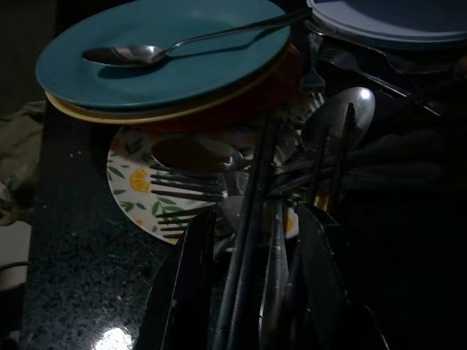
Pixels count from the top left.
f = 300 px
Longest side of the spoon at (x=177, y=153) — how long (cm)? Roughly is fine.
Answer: My estimate is 7 cm.
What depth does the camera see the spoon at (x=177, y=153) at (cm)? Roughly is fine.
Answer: Roughly 22 cm.
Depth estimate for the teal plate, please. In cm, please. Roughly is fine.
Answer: It's about 24 cm away.
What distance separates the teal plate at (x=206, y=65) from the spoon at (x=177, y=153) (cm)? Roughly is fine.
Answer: roughly 8 cm
